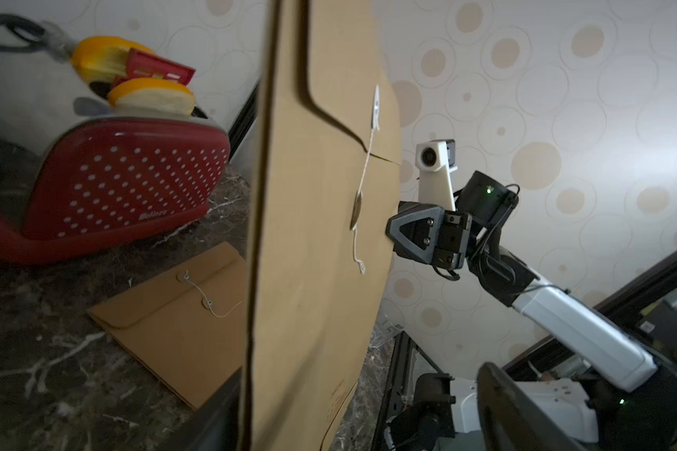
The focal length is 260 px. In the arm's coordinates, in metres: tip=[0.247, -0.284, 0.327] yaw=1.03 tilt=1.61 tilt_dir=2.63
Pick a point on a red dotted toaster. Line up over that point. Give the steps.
Red dotted toaster: pixel (104, 178)
Going straight down, the gripper lands: below the picture
Error right in the picture ≈ -0.236 m
Error up in the picture ≈ 0.229 m
Picture right, in the arm's axes = (cos(yaw), sin(yaw)) = (cos(1.03), sin(1.03)) = (0.515, 0.857)
Picture up, in the arm's axes = (-sin(yaw), cos(yaw)) = (-0.857, 0.515)
Move = error right × picture right + error up × picture up = -0.236 × (0.515, 0.857) + 0.229 × (-0.857, 0.515) = (-0.318, -0.084) m
New position = tip + move = (0.247, -0.284) + (-0.318, -0.084) = (-0.071, -0.368) m
Length of the move = √((-0.318)² + (-0.084)²) = 0.329 m
Lined up before the move (within 0.02 m)? 0.329 ≥ 0.02, so no
